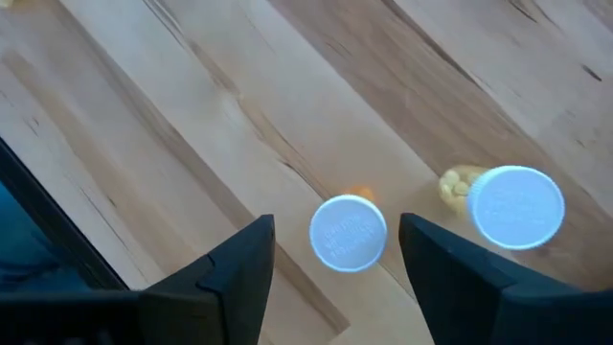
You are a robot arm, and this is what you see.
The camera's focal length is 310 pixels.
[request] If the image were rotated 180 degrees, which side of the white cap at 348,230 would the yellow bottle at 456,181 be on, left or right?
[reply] left
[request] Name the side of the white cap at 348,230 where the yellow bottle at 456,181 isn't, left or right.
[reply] left
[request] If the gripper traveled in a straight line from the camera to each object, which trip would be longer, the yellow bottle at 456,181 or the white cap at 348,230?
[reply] the yellow bottle
